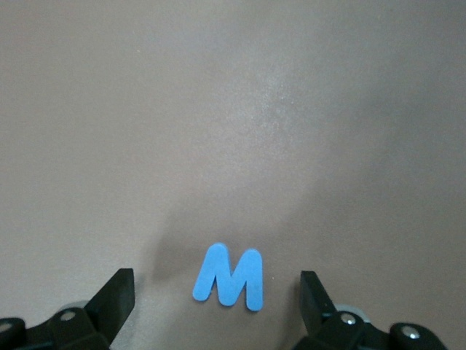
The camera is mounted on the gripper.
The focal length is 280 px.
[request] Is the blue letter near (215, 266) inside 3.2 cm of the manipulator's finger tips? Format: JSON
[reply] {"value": true}
